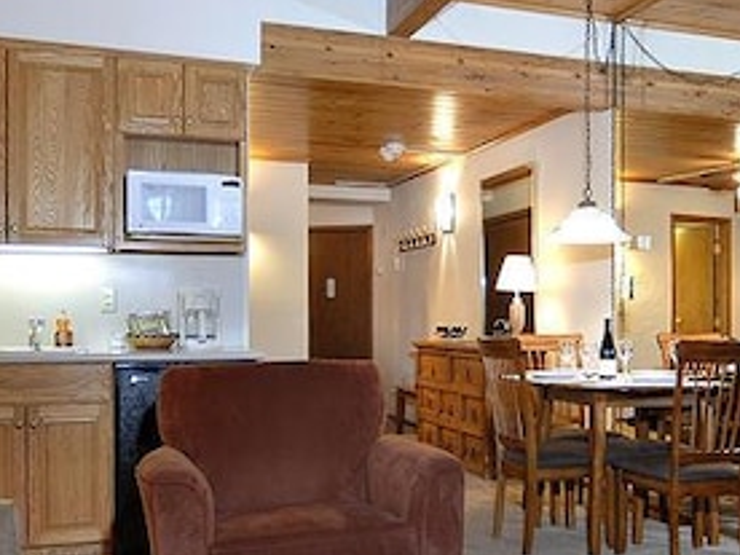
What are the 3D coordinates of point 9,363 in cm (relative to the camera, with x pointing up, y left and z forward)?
(-37, 151, 392)

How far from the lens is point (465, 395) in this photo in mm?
6050

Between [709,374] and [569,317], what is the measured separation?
239 centimetres

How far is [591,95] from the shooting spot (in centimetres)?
541

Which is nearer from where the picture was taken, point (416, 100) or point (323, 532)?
point (323, 532)

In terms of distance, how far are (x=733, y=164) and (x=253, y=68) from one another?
469 cm

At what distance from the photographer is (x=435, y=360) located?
6.59 m

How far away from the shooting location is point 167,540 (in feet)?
7.91

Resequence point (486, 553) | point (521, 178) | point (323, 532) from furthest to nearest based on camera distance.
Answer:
1. point (521, 178)
2. point (486, 553)
3. point (323, 532)

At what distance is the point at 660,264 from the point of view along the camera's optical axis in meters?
8.75

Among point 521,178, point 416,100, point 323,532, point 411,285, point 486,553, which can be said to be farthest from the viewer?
point 411,285

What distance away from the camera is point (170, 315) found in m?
4.68

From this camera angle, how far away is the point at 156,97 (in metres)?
4.40

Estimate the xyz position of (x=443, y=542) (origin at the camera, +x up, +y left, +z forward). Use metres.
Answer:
(-0.78, -0.22, 2.58)

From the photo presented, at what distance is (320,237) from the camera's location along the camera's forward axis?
9.82 metres

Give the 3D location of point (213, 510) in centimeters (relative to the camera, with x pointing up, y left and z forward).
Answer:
(-66, 44, 254)

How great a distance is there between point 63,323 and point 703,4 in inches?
154

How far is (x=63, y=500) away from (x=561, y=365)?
9.25ft

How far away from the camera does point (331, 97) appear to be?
5.50 meters

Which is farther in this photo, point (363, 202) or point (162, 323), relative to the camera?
point (363, 202)

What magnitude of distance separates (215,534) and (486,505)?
9.09ft

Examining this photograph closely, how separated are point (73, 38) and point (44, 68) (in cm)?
20

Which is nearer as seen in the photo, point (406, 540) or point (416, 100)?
point (406, 540)
